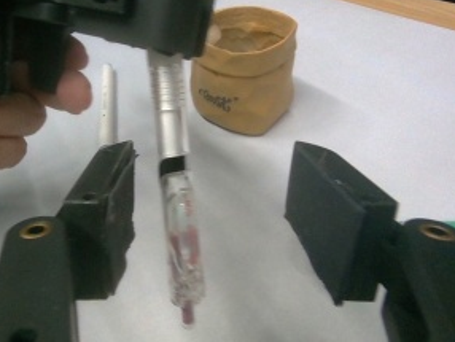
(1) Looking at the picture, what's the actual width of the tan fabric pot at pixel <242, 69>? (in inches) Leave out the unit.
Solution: 2.9
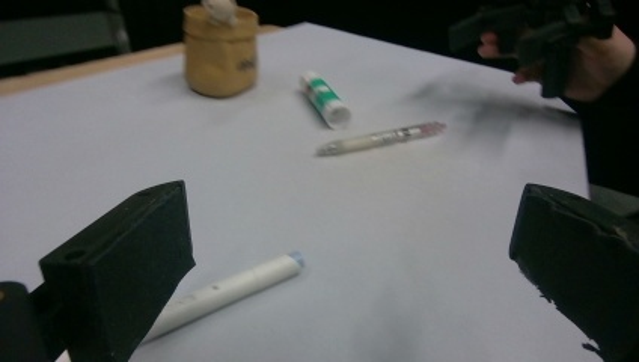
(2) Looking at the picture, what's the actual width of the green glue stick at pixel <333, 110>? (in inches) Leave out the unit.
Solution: 0.9
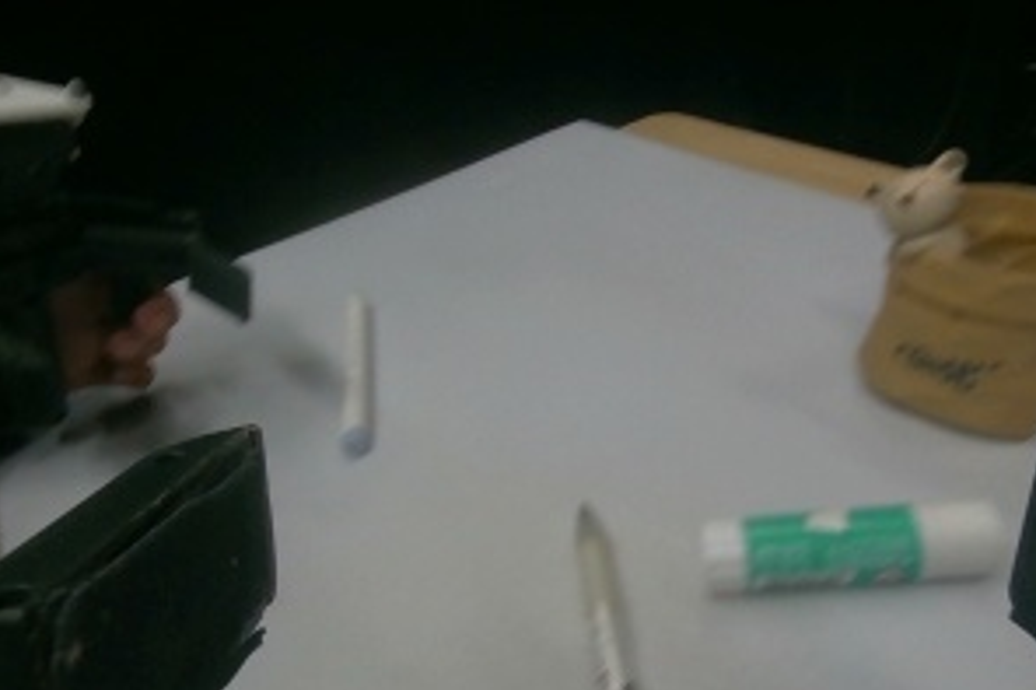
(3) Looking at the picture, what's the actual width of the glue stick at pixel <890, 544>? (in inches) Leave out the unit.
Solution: 1.0
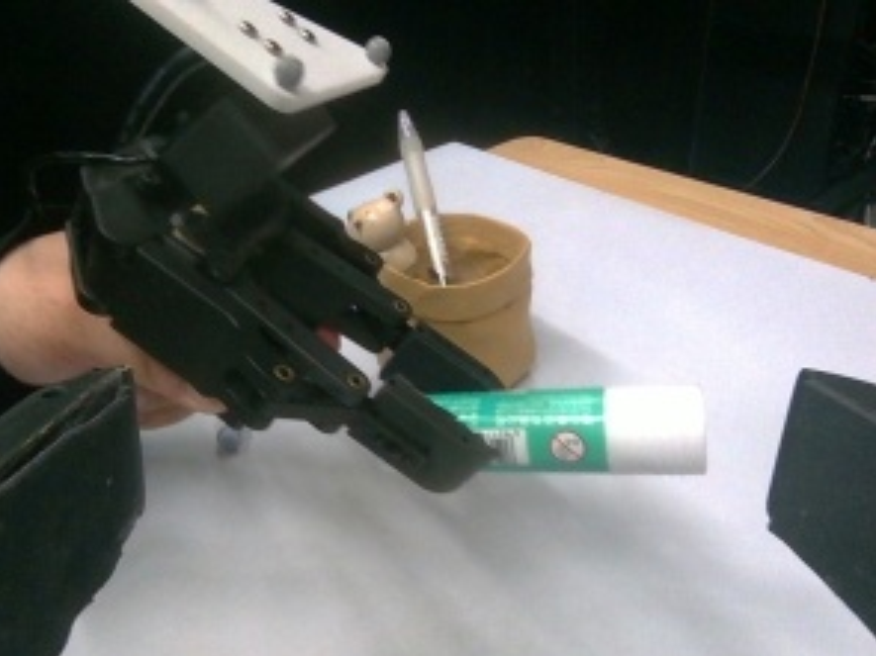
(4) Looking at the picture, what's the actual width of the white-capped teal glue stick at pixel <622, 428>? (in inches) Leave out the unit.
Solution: 0.9
